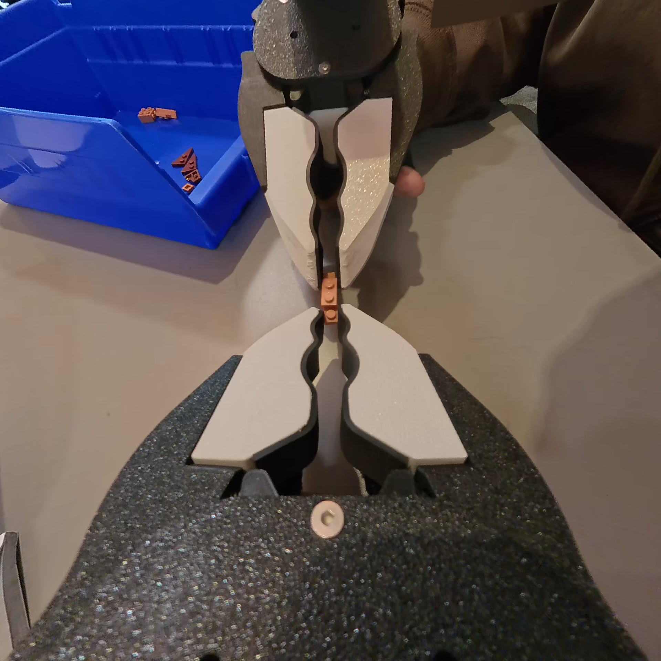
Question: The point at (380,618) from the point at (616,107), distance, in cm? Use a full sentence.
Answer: The vector from the point at (380,618) to the point at (616,107) has a length of 31.9 cm.

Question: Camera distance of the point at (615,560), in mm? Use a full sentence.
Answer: The point at (615,560) lies at roughly 121 mm from the camera.

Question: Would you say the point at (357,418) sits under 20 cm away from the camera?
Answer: Yes.

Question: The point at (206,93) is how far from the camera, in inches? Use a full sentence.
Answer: The depth of the point at (206,93) is 12.3 in.

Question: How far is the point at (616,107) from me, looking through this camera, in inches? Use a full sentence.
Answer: Seen from the camera, the point at (616,107) lies at a depth of 7.7 in.

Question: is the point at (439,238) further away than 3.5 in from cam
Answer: Yes.

